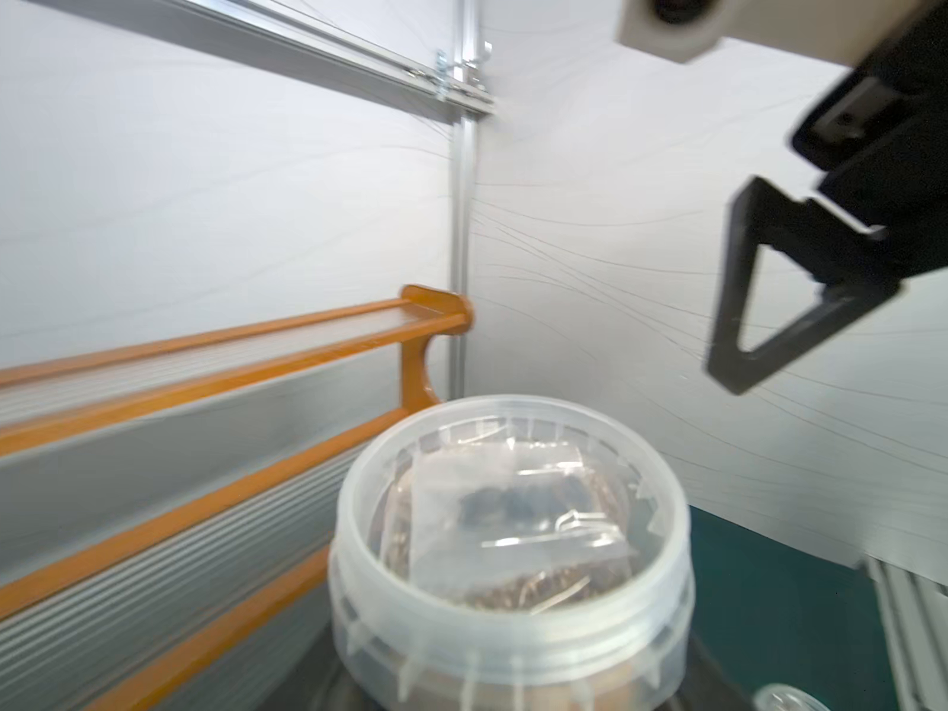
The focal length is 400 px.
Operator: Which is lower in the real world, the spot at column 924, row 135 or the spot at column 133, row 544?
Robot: spot at column 133, row 544
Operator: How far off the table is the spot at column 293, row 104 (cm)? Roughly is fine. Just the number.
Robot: 50
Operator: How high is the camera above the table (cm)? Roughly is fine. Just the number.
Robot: 40
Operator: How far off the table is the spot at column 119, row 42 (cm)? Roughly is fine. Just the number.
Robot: 52
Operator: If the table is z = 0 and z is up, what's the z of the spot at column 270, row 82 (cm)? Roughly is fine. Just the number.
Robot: 52
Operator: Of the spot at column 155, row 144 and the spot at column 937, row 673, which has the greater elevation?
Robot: spot at column 155, row 144
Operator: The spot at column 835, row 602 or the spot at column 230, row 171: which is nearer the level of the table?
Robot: spot at column 835, row 602
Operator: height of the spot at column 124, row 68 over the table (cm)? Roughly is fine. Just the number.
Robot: 50
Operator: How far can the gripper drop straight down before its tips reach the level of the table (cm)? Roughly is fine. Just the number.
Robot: 32
